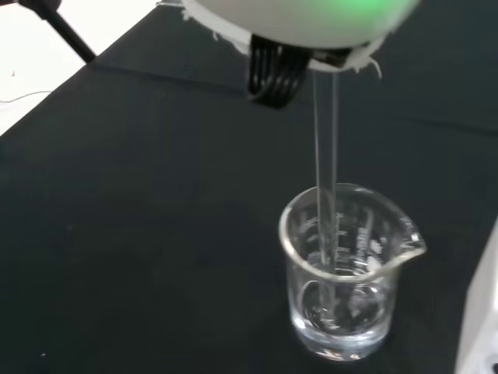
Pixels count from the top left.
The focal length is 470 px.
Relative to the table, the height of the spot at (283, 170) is 0.0 inches.
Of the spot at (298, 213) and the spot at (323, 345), the spot at (323, 345) is lower.
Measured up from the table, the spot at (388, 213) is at 3.5 inches.
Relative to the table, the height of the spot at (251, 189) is 0.0 inches.
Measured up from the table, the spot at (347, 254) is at 1.4 inches.
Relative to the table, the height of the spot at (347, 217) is 2.8 inches.
